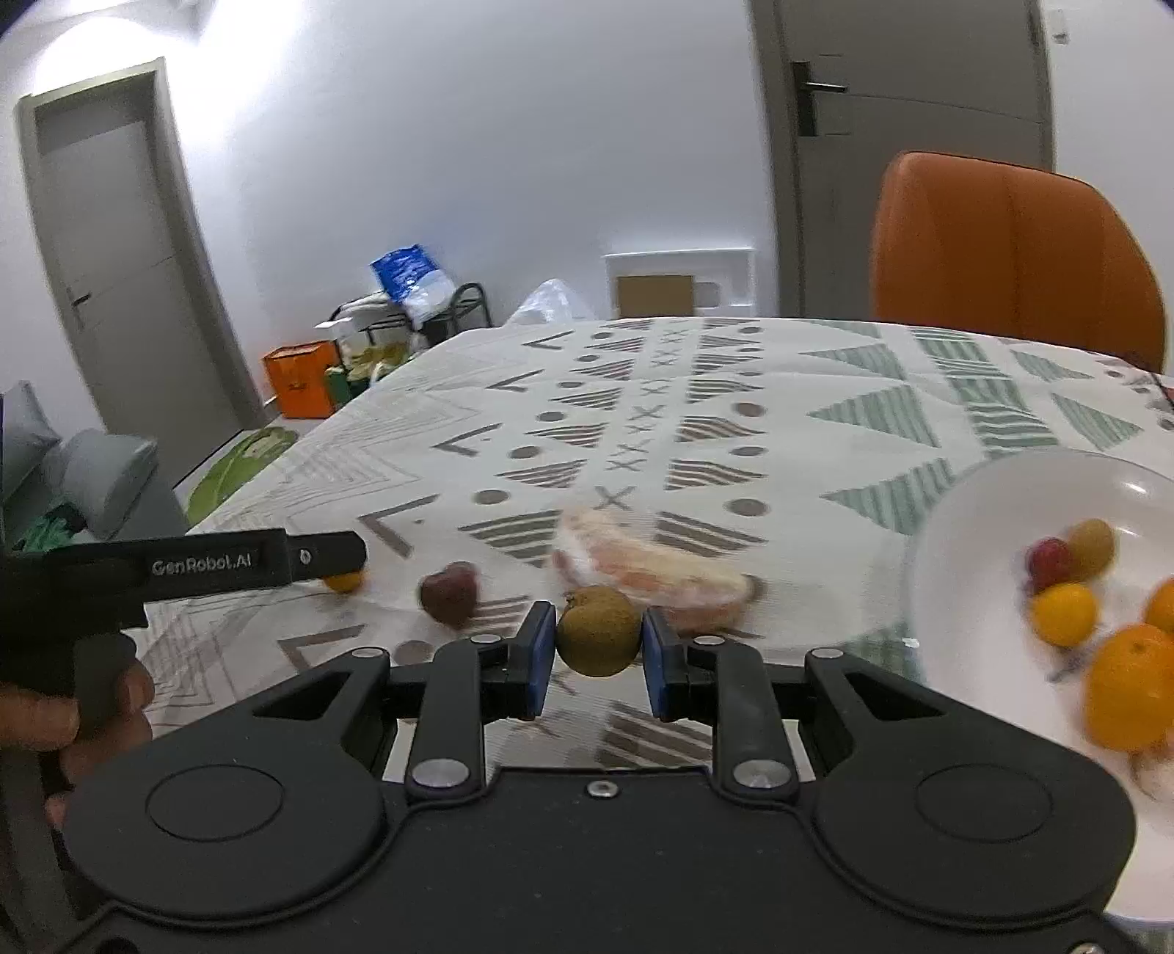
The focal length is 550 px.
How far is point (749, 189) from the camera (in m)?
1.377
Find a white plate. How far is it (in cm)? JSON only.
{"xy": [963, 571], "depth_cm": 16.3}
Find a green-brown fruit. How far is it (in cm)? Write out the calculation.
Position in the image: (596, 641)
Endpoints: (596, 677), (599, 586)
Span in pixels = sqrt((599 - 596)^2 + (677 - 586)^2) = 91 px
Physical span ≈ 2.2 cm
Depth = focal length * physical span / span in pixels = 550 * 2.2 / 91 = 13.3 cm
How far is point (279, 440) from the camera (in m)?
2.185
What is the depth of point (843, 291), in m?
1.448
